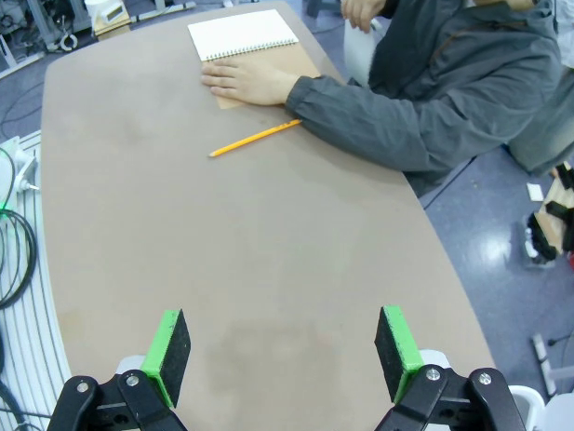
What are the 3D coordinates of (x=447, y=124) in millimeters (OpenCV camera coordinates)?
(233, -134, 443)

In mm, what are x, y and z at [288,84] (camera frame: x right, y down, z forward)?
(3, -221, 540)

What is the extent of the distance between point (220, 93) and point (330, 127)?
21.5 cm

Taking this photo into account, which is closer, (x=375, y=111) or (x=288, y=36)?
(x=375, y=111)

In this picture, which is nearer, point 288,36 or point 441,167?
point 441,167

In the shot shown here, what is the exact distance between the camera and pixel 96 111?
54.1 cm

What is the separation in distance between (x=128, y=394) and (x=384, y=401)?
1.377ft

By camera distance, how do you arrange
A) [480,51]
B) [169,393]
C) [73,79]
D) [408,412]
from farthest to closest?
[73,79] → [480,51] → [169,393] → [408,412]

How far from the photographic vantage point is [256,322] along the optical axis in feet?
1.41

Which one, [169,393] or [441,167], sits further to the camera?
[441,167]

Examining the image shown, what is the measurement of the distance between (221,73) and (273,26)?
211 mm

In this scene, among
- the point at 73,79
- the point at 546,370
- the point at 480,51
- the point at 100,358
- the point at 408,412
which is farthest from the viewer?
the point at 546,370

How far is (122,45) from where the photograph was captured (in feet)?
2.02

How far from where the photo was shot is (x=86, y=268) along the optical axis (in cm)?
43.0

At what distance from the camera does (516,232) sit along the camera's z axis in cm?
158.8

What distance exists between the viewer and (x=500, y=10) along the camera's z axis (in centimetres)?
38.4

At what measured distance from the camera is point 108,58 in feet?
1.96

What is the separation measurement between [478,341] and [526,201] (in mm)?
1709

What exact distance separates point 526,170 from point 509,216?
439 millimetres

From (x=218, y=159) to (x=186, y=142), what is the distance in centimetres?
6.4

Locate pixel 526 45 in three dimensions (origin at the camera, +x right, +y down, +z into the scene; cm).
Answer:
(36.6, -26.3, 37.7)

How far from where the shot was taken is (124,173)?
0.50 m

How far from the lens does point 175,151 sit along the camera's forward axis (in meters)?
0.52
